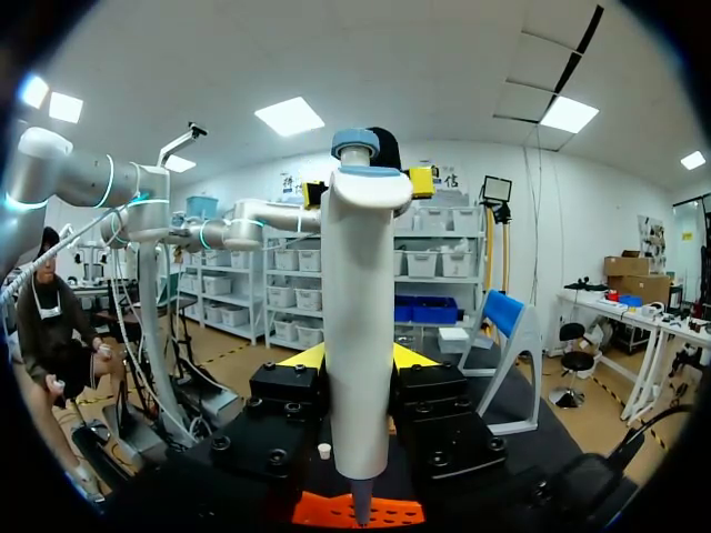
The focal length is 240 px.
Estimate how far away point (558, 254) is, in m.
2.148
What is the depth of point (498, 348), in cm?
76.2
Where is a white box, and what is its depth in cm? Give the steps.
Pixel: (420, 261)
Edge pixels: (408, 264), (436, 264)
Span in pixels = 436 − 408 = 28 px
True span ≈ 25.1 cm
Distance = focal length × true span / span in pixels = 240 × 25.1 / 28 = 215.1 cm
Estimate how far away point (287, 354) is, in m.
2.432
